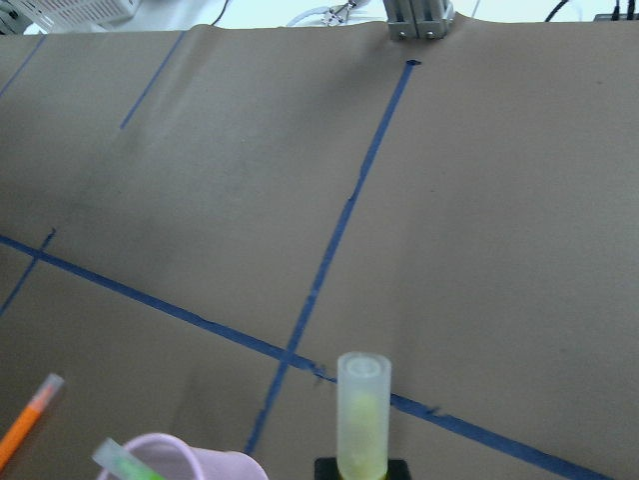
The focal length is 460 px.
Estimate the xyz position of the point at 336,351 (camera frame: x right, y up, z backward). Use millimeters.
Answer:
(14, -95, -387)

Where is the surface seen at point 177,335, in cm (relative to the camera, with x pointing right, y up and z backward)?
(-14.2, -9.6, -45.7)

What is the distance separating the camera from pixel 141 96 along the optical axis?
27.09 inches

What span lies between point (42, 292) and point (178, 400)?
0.267 metres

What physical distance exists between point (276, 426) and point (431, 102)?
1.126 feet

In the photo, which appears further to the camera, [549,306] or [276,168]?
[276,168]

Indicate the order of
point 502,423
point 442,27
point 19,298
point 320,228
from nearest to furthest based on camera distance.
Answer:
point 502,423
point 320,228
point 442,27
point 19,298

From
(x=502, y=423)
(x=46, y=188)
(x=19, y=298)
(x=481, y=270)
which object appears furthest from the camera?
(x=46, y=188)

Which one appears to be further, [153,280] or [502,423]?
[153,280]

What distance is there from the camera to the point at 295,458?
35.9 centimetres

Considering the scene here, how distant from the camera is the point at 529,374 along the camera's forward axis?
0.326 meters

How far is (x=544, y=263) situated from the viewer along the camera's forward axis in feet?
1.173

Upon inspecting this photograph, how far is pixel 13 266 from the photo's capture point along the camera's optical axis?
61.1 centimetres

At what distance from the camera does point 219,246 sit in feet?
1.614

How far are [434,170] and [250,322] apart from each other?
22.5 cm

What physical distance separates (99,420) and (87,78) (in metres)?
0.584

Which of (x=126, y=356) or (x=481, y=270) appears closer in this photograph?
(x=481, y=270)

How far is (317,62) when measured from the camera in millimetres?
573

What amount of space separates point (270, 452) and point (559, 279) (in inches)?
10.32

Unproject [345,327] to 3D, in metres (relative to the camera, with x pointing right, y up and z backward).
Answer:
(0.022, -0.076, -0.394)

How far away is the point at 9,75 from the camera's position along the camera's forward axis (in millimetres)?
909

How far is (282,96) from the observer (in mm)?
567

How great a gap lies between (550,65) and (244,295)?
1.207 feet
